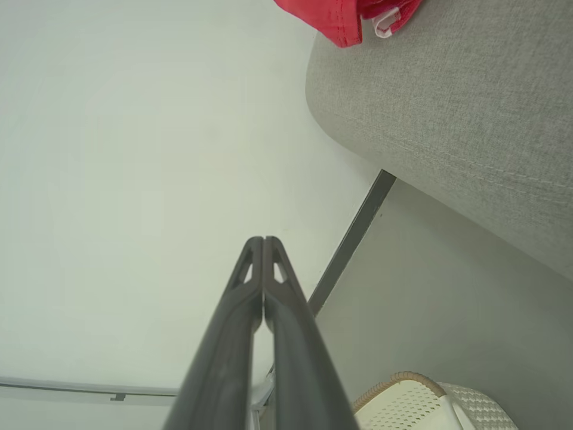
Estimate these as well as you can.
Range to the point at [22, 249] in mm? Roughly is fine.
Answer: 572 mm
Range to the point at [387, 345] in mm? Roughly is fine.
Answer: 631 mm
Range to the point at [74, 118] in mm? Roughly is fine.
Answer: 502 mm
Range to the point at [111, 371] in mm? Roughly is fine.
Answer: 786 mm
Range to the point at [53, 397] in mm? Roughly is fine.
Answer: 737 mm
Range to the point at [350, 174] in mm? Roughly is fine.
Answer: 703 mm
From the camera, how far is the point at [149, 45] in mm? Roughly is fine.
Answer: 488 mm
